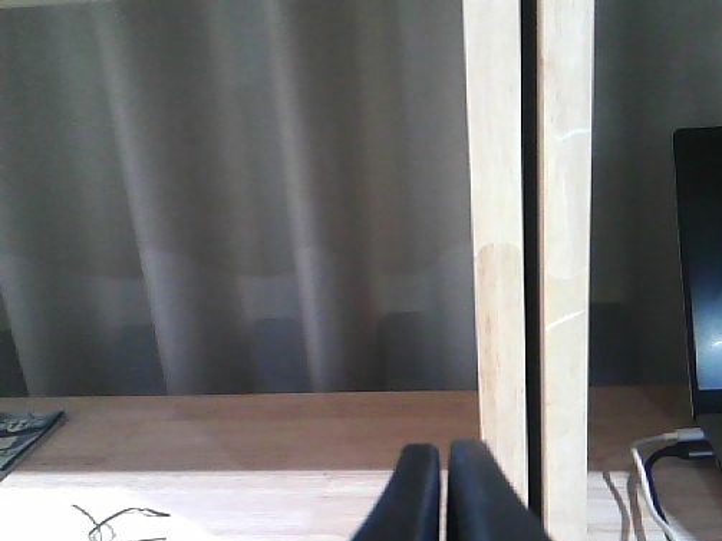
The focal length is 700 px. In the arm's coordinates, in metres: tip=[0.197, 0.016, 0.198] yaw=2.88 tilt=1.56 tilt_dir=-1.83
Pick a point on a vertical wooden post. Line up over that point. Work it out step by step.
Vertical wooden post: at (500, 259)
Spot straight below the gripper: (442, 489)
Error right in the image: about 0.023 m
Error up in the image: about 0.138 m
Image right, in the arm's axes = (cos(yaw), sin(yaw)) = (cos(2.88), sin(2.88)) = (-0.966, 0.259)
Image up, in the arm's axes = (-sin(yaw), cos(yaw)) = (-0.259, -0.966)
Move = error right * image right + error up * image up = 0.023 * (-0.966, 0.259) + 0.138 * (-0.259, -0.966) = (-0.058, -0.127) m
Goal = tip + move = (0.197, 0.016) + (-0.058, -0.127) = (0.139, -0.111) m
Distance to move = sqrt((-0.058)^2 + (-0.127)^2) = 0.140 m
Lined up to begin with (within 0.02 m)? 0.140 >= 0.02, so no
